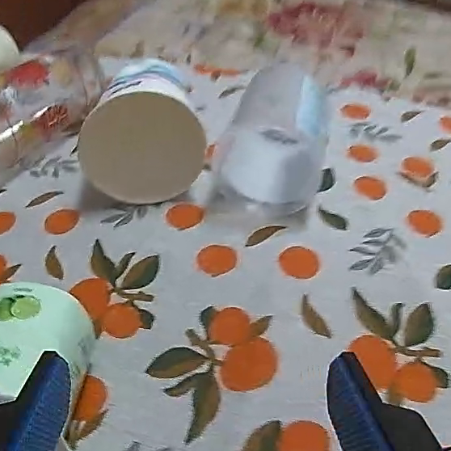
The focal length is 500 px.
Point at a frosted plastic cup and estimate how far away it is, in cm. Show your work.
Location: (271, 150)
Edges: (233, 120), (323, 155)
Size in the image = √((323 − 233)² + (155 − 120)²) = 97 px
True size ≈ 5.1 cm
Distance = focal length × true size ÷ size in the image = 500 × 5.1 ÷ 97 = 26.3 cm
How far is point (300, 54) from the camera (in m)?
1.026
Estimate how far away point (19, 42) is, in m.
1.179
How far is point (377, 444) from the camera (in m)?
0.085
